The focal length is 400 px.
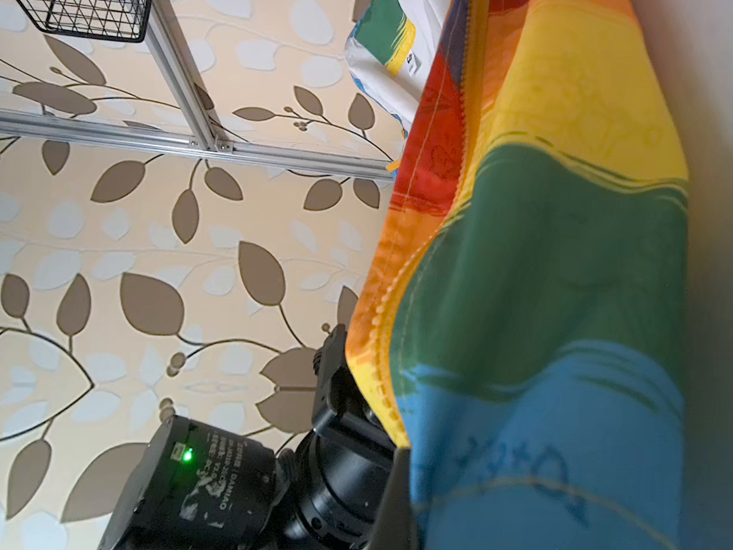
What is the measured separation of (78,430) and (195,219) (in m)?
0.407

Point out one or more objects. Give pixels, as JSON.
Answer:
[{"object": "jacket", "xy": [547, 241]}]

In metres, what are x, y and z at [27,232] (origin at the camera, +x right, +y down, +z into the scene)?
(-0.649, -0.084, 0.877)

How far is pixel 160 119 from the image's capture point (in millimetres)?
872

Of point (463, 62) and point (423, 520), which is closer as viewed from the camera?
point (423, 520)

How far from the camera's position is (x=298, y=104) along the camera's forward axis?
76.7cm

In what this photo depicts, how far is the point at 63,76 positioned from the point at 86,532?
2.430ft

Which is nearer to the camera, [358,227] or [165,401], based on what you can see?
[165,401]

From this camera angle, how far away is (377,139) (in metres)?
0.850

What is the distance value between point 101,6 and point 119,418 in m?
0.652

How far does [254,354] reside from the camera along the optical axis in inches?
33.48

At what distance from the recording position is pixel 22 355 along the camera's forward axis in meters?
0.826

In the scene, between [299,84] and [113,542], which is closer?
[113,542]

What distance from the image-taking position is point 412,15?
0.358 metres

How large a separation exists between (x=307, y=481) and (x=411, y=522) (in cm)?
18.2

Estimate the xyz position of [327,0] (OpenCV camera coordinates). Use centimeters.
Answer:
(-5.1, -36.3, 54.3)

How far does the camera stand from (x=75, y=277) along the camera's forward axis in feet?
2.831

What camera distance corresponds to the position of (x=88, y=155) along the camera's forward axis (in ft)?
3.033
